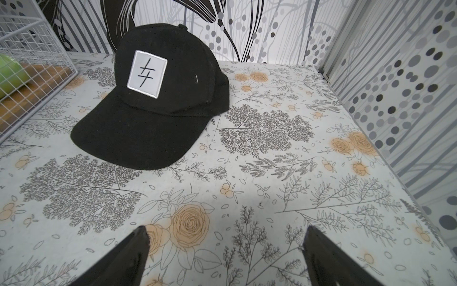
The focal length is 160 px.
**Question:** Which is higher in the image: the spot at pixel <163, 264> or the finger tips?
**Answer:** the finger tips

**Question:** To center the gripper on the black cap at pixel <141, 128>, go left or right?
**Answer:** left

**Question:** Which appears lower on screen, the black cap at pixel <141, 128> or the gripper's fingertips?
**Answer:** the gripper's fingertips

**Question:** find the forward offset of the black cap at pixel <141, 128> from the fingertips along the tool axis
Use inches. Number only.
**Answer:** 5.2

